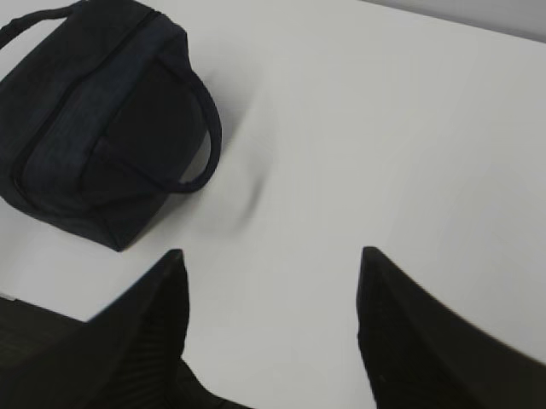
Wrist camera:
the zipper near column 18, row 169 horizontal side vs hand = left
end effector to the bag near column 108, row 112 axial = 27.2 centimetres
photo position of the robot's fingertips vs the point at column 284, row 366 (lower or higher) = higher
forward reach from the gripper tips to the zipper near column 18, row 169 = 24.3 centimetres
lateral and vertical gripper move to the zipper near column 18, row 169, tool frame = left: 21.2 centimetres, down: 6.1 centimetres
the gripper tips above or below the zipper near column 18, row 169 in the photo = below
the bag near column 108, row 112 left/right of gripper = left
